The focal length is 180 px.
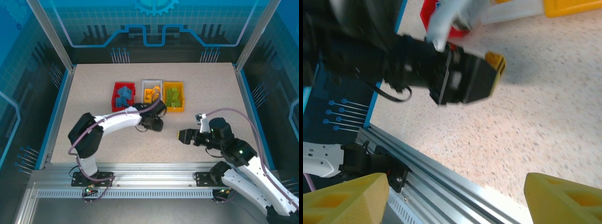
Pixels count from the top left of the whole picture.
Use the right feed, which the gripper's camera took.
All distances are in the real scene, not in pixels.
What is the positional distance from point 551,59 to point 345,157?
0.465 m

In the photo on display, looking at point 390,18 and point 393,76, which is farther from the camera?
point 393,76

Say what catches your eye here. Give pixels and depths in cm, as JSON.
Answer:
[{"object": "red bin", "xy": [425, 13], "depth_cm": 44.8}]

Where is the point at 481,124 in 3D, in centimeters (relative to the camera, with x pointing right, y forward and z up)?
(5.2, 34.3, -1.9)

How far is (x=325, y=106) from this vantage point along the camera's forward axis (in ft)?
2.198

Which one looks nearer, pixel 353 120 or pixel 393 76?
pixel 393 76

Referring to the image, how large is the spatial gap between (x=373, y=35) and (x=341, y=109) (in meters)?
0.673

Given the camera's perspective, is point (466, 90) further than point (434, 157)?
No

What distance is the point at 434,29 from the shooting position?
206 millimetres

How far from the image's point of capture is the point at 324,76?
0.654 m

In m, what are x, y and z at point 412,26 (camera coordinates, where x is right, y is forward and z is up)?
(-0.143, 0.638, 0.308)

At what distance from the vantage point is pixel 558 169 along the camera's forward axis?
0.241 m

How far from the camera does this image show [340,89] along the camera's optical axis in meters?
0.695

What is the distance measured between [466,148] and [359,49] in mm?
252

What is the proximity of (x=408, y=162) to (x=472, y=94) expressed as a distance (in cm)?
32.8

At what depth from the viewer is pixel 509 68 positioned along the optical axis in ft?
1.076

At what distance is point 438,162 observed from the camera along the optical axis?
400 millimetres

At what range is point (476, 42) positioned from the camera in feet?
1.314
